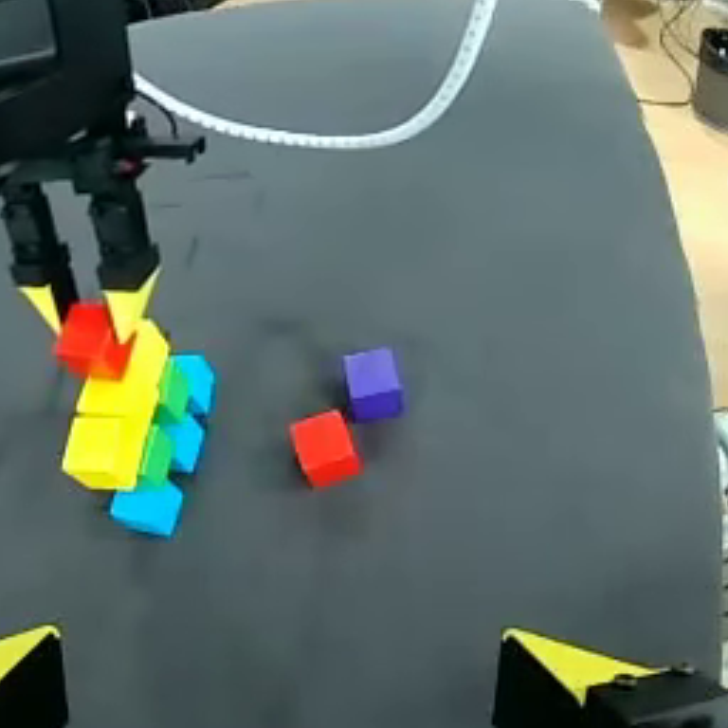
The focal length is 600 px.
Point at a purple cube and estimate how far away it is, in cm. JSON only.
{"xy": [373, 385], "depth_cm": 34.4}
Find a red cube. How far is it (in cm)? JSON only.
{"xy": [322, 436], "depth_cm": 33.8}
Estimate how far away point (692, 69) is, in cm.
149.4
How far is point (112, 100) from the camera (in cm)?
20.7
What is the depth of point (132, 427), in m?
0.311
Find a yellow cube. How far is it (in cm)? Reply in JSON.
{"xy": [126, 393], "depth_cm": 30.9}
